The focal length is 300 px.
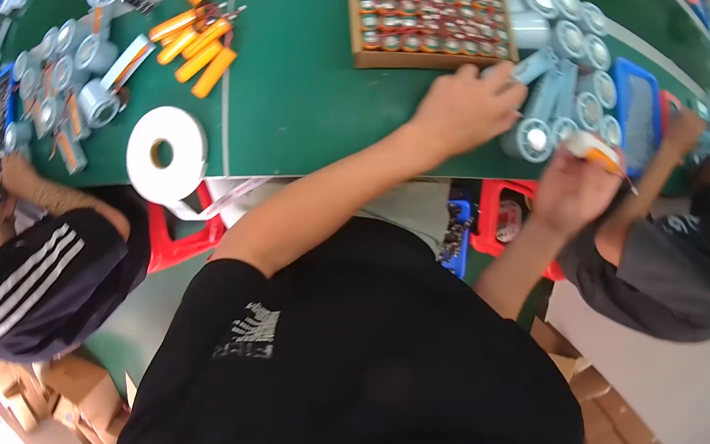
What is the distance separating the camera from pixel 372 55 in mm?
294

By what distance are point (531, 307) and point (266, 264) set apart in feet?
5.117

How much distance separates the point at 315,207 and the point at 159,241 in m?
0.693

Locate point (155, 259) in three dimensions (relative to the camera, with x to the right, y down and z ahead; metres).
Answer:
(-0.570, 0.113, 0.717)

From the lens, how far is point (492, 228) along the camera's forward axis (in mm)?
1001

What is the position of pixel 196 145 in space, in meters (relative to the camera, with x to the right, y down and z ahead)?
(-0.209, -0.100, 0.348)

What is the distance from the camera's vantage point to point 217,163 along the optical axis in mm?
372

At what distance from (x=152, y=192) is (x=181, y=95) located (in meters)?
0.146

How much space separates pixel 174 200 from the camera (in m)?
0.371

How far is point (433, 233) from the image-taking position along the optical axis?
542 millimetres

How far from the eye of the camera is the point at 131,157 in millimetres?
343

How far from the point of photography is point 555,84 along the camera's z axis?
328 mm

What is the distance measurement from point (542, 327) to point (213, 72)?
66.23 inches

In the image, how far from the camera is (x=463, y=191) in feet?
3.857

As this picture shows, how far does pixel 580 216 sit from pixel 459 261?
37.89 inches

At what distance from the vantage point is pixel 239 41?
329 mm

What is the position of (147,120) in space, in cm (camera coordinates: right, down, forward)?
(-29.1, -14.2, 33.1)
